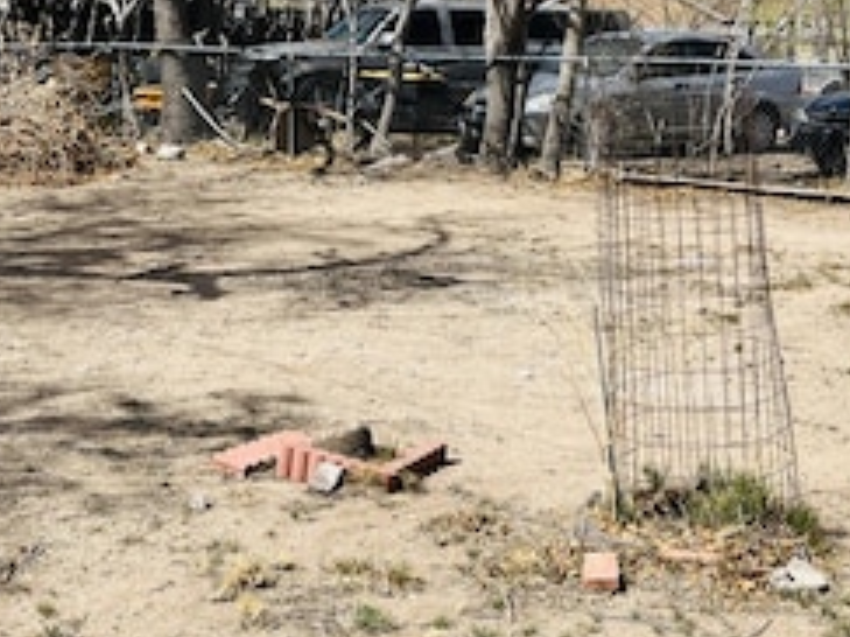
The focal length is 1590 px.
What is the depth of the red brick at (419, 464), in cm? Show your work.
Endpoints: (378, 483), (449, 451)
Real span ≈ 28.9 cm
Span in pixels = √((449 - 378)² + (483 - 451)²) = 78 px
Distance = focal length · real span / span in pixels = 1590 · 28.9 / 78 = 589.1 cm
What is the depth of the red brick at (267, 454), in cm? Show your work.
Endpoints: (211, 462), (312, 441)
Real span ≈ 38.8 cm
Span in pixels = √((312 - 211)² + (462 - 441)²) = 103 px
Distance = focal length · real span / span in pixels = 1590 · 38.8 / 103 = 599.0 cm
